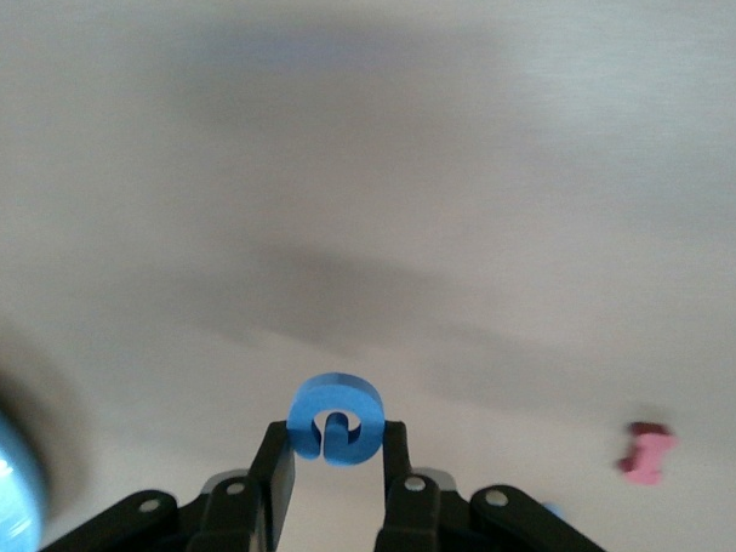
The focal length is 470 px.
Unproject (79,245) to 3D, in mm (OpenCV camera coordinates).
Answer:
(-136, -14, 220)

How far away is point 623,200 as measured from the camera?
17.8 centimetres

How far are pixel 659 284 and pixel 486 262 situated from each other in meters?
0.070

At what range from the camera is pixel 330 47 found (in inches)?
6.72

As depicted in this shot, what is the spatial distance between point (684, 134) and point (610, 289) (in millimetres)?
64

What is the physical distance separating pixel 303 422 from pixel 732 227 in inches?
6.84

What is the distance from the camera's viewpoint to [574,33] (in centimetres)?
15.8

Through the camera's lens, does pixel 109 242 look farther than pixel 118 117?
Yes

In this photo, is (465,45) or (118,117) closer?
(465,45)

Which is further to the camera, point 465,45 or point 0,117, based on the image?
point 0,117

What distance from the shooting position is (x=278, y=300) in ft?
0.711

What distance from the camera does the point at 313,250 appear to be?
20.4 cm

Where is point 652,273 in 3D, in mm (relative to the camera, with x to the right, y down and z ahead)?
(115, -1, 188)

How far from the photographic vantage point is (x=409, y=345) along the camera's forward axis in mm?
217

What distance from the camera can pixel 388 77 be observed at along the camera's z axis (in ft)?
0.564

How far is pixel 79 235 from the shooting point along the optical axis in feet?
0.714

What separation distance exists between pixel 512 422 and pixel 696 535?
0.384 feet
